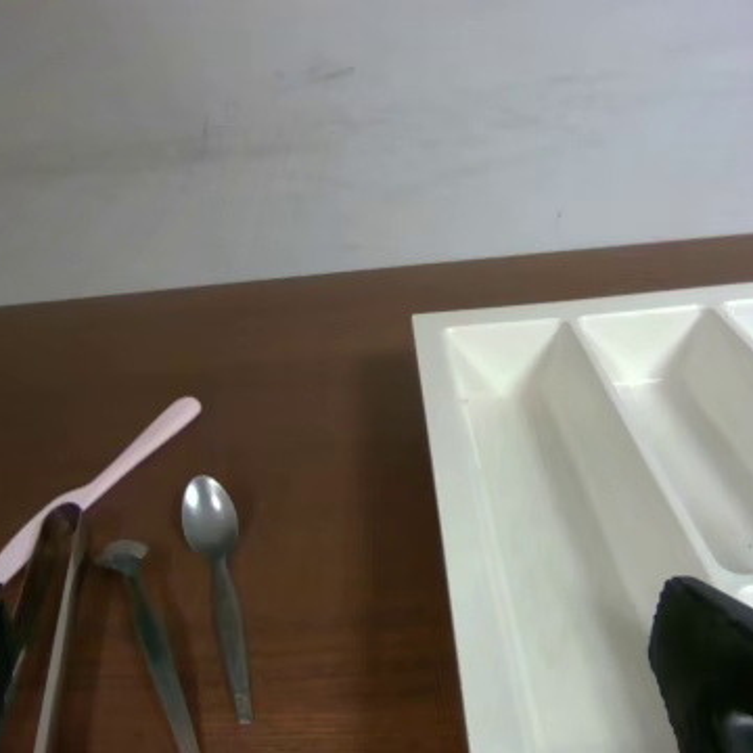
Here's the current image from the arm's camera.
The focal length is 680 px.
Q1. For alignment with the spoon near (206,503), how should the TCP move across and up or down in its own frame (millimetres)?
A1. Move 64 mm left and 128 mm down.

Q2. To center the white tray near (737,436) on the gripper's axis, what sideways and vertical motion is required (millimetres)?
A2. Shift 213 mm right and 113 mm down.

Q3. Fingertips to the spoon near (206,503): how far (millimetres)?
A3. It's 246 mm.

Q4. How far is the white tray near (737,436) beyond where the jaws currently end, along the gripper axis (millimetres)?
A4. 239 mm from the fingertips.

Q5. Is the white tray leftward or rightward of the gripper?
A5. It's right for the white tray.

